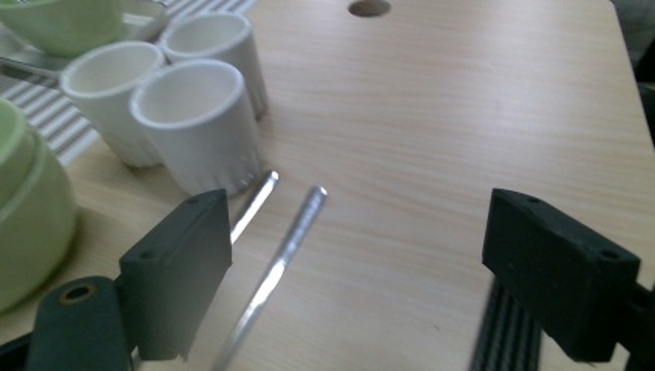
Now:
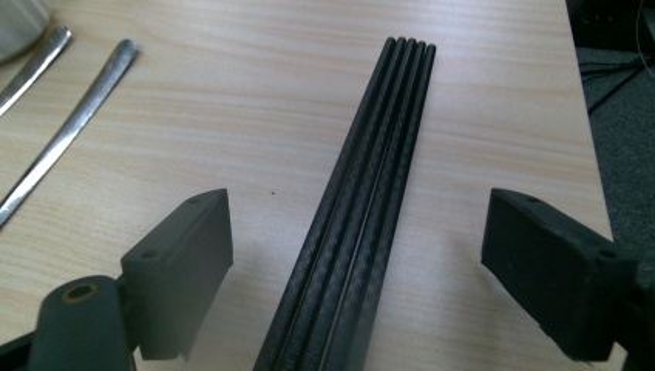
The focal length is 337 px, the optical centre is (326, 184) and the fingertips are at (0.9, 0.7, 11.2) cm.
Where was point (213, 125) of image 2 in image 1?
[385, 264]
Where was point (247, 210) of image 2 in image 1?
[419, 340]
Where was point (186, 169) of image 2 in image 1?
[368, 298]
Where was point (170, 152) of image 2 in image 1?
[355, 282]
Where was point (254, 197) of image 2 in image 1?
[422, 329]
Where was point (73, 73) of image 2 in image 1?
[280, 207]
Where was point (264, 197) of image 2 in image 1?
[431, 330]
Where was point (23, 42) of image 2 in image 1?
[248, 180]
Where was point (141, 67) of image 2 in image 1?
[328, 207]
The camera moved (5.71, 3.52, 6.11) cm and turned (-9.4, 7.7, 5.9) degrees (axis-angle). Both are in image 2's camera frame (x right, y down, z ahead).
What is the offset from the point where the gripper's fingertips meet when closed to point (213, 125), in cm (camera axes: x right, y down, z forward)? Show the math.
Match in image 1: (385, 264)
Lens distortion: small
Corrected for the turn = (385, 264) rotated by (9.4, -7.7, -5.9) degrees = (343, 203)
Shift in x = 343 − 213 = 130 px
Pixels from centre = 343 − 326 = 17 px
Depth = (focal length × move right − pixels from centre × move ahead) ÷ shift = (337 × 5.71 − 17 × 6.11) ÷ 130 = (1924.27 − 103.87) ÷ 130 = 1820.4 ÷ 130 = 14.0 cm
Right of the camera = (x − centre x) × depth ÷ focal length = (213 − 326) × 14.0 ÷ 337 = -4.7 cm
Down from the camera = (y − centre y) × depth ÷ focal length = (125 − 184) × 14.0 ÷ 337 = -2.5 cm
From the fingertips = (right, down, depth) − fingertips = (-4.7, -2.5, 14.0) − (0.9, 0.7, 11.2) = (-5.6, -3.2, 2.8) cm
Between the fingers? no
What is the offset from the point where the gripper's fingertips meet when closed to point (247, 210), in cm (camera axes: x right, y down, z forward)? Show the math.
Match in image 1: (419, 340)
Lens distortion: small
Corrected for the turn = (419, 340) rotated by (9.4, -7.7, -5.9) degrees = (379, 267)
Shift in x = 379 − 247 = 132 px
Pixels from centre = 379 − 326 = 53 px
Depth = (focal length × move right − pixels from centre × move ahead) ÷ shift = (337 × 5.71 − 53 × 6.11) ÷ 132 = (1924.27 − 323.83) ÷ 132 = 1600.44 ÷ 132 = 12.1 cm
Right of the camera = (x − centre x) × depth ÷ focal length = (247 − 326) × 12.1 ÷ 337 = -2.8 cm
Down from the camera = (y − centre y) × depth ÷ focal length = (210 − 184) × 12.1 ÷ 337 = 0.9 cm
From the fingertips = (right, down, depth) − fingertips = (-2.8, 0.9, 12.1) − (0.9, 0.7, 11.2) = (-3.7, 0.2, 0.9) cm
Between the fingers? maybe
